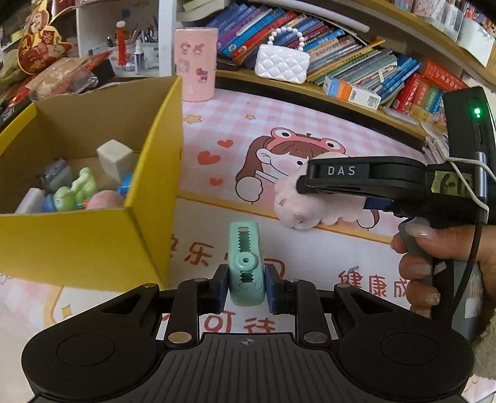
Project the centers of the beige block seen at <116, 160> and the mint green clip seen at <245, 248> onto the image's horizontal axis. Which end of the resulting interval, left or right, comes from the mint green clip seen at <245, 248>?
Right
To guide a person at the camera from the beige block seen at <116, 160> to the pink sticker-covered cup seen at <194, 64>, do I say go left or right?
Right
Would a depth camera at this viewpoint give the green frog seen at <76, 191> a greater depth reading than the white quilted purse seen at <283, 64>?
No
If the wrist camera rolled 180 degrees about its lens axis, on which side of the green frog seen at <76, 191> would the pink sticker-covered cup seen at <194, 64> appear, left or right?
Left
If a visual-servo error is the mint green clip seen at <245, 248>'s pixel position minus the green frog seen at <76, 191>'s, does the x part of that error point left or right?
Right
Suppose a robot drags the yellow cardboard box seen at <93, 242> a little to the right. Relative to the image, is that toward the centre or away from the centre?
Toward the centre
